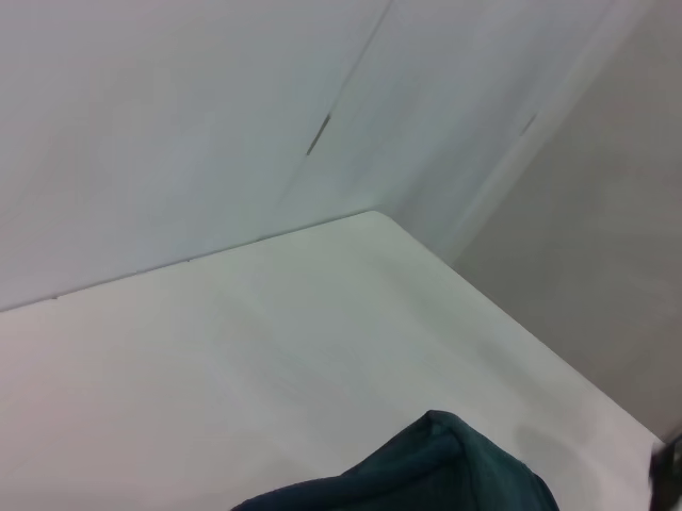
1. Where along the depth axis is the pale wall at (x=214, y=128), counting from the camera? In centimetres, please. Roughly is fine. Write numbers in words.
forty-six centimetres
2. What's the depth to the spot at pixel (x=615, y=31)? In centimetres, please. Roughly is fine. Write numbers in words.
one hundred thirty centimetres
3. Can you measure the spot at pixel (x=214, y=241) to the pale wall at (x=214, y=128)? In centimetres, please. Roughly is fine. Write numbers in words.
fifteen centimetres
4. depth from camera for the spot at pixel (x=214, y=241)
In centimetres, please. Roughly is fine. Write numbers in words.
fifty-eight centimetres
